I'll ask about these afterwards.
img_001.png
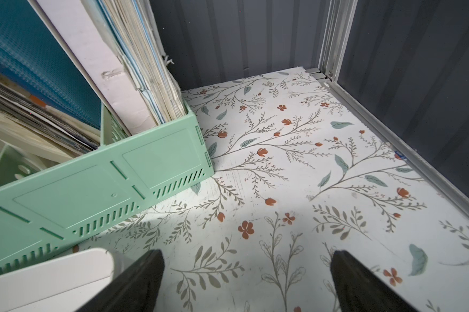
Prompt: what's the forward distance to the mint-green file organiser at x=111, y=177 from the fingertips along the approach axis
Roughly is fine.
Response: Approx. 83 millimetres.

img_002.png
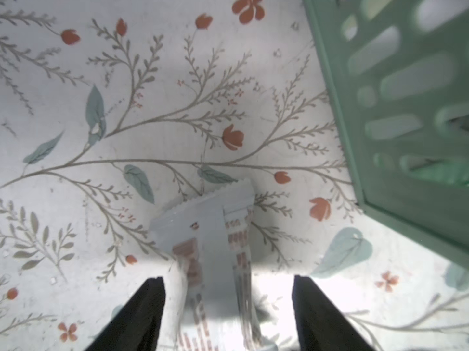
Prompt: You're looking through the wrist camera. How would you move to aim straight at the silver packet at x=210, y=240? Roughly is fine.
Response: Left by 6 millimetres, up by 20 millimetres.

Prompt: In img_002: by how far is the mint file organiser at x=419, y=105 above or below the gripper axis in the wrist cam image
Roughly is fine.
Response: Up by 75 millimetres.

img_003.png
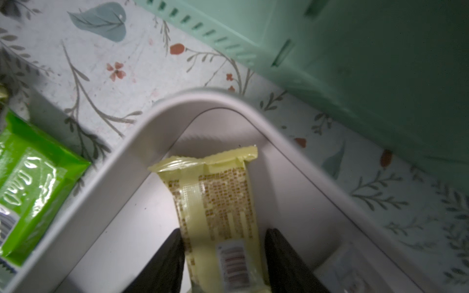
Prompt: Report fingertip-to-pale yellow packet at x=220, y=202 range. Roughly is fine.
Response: Approx. 30 millimetres.

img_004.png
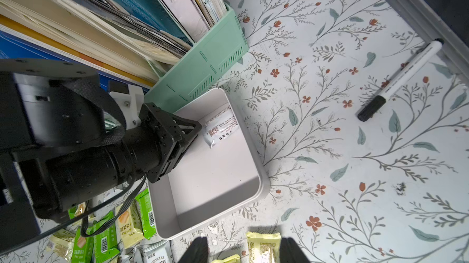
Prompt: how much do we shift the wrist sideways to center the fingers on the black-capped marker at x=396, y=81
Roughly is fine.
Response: Right by 216 millimetres.

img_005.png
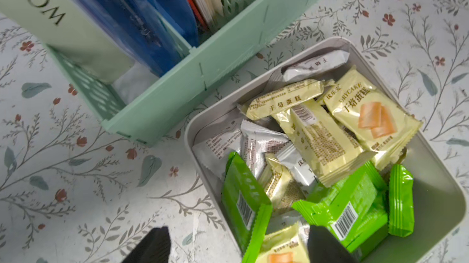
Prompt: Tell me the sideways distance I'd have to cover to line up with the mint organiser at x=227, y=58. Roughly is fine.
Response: Left by 8 millimetres.

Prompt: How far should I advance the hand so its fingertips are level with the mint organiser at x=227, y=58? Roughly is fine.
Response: Approx. 153 millimetres.

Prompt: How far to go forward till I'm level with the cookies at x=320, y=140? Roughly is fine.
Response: Approx. 88 millimetres.

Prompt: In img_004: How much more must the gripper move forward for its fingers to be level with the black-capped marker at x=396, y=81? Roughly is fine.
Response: Approx. 204 millimetres.

